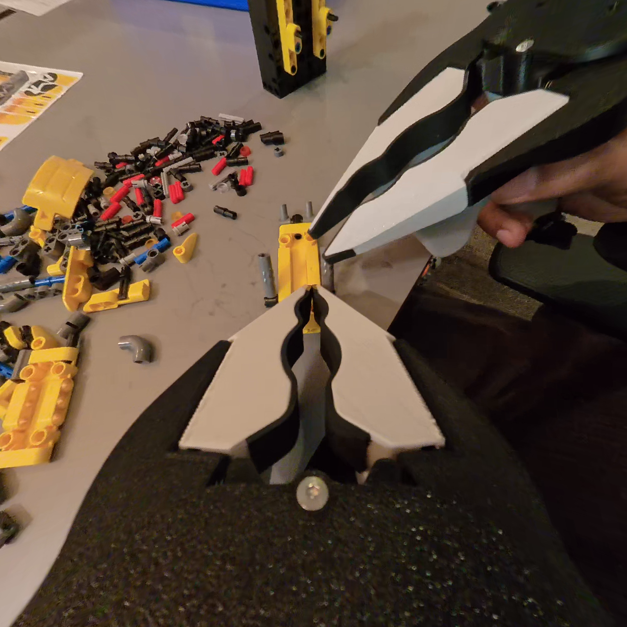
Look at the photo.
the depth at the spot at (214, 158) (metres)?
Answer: 0.219 metres
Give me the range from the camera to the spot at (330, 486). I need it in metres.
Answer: 0.054 metres
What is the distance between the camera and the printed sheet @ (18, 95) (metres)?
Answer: 0.272 metres
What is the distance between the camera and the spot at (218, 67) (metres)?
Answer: 0.274 metres
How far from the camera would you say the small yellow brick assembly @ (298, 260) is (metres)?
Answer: 0.170 metres
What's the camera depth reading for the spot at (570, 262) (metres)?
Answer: 0.259 metres
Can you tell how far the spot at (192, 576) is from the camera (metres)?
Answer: 0.042 metres
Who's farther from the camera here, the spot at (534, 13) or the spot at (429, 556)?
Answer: The spot at (534, 13)
